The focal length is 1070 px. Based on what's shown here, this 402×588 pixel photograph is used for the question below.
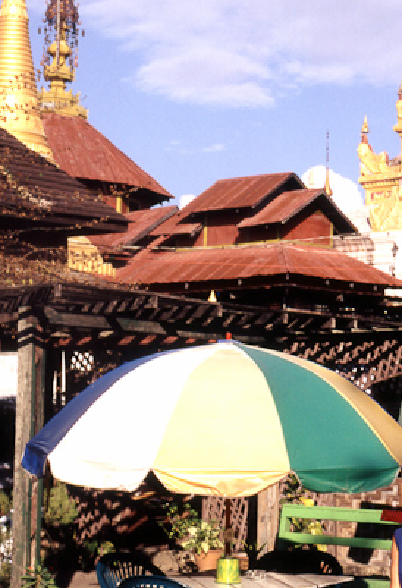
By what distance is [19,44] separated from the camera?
2621 centimetres

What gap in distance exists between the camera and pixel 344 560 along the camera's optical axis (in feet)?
46.5

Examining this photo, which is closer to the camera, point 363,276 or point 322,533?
point 322,533

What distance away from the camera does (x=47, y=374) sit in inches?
611

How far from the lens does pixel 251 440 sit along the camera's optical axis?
20.0ft

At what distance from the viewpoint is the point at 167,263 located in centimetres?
2407

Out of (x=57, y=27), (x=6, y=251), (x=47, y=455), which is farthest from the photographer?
(x=57, y=27)

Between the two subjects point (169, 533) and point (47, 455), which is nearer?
point (47, 455)

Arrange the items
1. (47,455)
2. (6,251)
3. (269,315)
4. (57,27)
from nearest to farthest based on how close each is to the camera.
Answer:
(47,455), (269,315), (6,251), (57,27)

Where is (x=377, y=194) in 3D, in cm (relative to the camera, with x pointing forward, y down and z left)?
(5826, -544, -964)

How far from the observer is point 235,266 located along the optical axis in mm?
22149

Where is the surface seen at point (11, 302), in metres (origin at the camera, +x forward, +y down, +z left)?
(9.65, 0.08, 1.69)

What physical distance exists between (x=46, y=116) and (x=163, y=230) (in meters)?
10.9

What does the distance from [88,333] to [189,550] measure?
312cm

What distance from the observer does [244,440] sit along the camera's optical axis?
6.08 m

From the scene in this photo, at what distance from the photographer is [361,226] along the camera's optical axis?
54514 mm

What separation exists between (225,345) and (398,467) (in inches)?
54.4

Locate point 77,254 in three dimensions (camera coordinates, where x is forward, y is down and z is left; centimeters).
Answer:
(2050, -75, 234)

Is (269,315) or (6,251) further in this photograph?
(6,251)

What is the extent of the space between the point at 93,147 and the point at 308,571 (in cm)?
2929

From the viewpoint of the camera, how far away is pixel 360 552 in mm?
14226

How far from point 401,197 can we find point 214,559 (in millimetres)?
38373

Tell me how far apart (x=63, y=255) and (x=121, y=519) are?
18.1 feet
